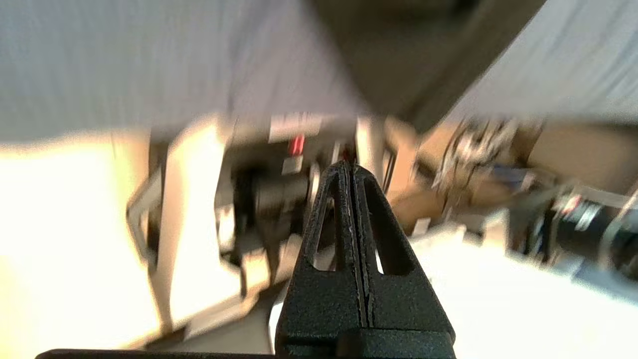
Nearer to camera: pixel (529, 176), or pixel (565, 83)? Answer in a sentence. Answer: Looking at pixel (529, 176) and pixel (565, 83), what sits nearer the lens is pixel (565, 83).
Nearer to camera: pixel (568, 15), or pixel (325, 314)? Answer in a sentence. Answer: Looking at pixel (568, 15) and pixel (325, 314), what sits nearer the lens is pixel (325, 314).
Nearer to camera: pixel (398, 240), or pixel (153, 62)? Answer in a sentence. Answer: Looking at pixel (398, 240) and pixel (153, 62), what sits nearer the lens is pixel (398, 240).
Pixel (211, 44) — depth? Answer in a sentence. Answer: The range from the camera to pixel (211, 44) is 150 mm.
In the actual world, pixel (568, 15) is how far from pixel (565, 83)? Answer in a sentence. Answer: Taking depth into account, pixel (568, 15) and pixel (565, 83) are 80 mm apart.
